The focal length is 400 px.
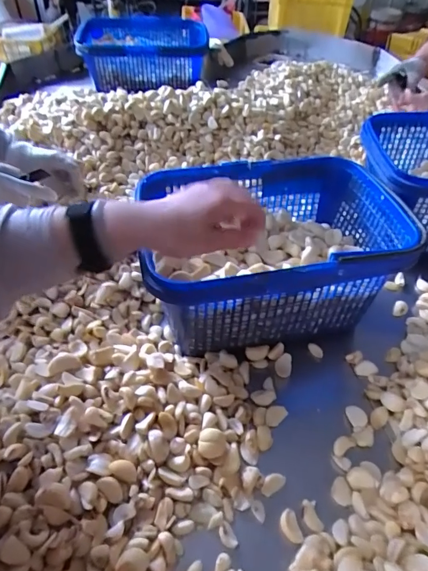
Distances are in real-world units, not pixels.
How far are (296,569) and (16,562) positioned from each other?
9.89 inches

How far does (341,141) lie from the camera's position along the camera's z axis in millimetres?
964

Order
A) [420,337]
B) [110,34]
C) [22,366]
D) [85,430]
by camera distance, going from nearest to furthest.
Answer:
[85,430] < [22,366] < [420,337] < [110,34]

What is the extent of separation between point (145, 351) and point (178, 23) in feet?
3.357

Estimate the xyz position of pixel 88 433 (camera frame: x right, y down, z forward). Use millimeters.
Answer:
(-138, 162, 438)

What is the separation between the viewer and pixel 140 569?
1.178 feet

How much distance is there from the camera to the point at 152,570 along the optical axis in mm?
368

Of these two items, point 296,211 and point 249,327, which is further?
point 296,211

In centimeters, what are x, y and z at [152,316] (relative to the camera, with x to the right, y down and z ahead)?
(-9.1, 4.6, 59.5)

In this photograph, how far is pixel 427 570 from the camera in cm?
34.3

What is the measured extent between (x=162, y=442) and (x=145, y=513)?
0.070 metres

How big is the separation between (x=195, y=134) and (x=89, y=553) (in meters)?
0.763

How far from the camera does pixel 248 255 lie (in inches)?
22.11

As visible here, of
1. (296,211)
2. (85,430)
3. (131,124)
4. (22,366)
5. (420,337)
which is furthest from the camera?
(131,124)

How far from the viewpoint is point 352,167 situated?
591mm

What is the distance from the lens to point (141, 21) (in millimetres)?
1135

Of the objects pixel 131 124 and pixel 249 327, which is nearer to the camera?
pixel 249 327

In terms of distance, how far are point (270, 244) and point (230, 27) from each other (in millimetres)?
2023

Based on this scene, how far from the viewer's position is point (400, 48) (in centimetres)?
232.1

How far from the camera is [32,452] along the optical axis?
0.416 m

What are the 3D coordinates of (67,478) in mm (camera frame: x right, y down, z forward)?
(-149, 195, 406)

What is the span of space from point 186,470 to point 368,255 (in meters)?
0.304

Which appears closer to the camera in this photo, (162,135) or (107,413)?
(107,413)
